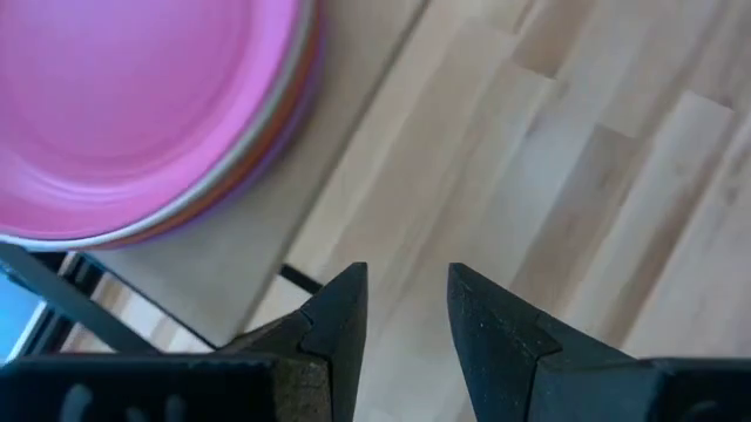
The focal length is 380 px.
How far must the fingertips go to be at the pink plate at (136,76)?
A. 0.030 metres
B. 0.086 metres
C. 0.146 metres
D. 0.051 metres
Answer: C. 0.146 metres
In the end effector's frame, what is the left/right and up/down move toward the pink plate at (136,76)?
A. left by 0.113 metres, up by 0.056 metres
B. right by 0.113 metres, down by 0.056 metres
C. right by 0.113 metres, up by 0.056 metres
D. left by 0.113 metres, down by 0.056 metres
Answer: A. left by 0.113 metres, up by 0.056 metres
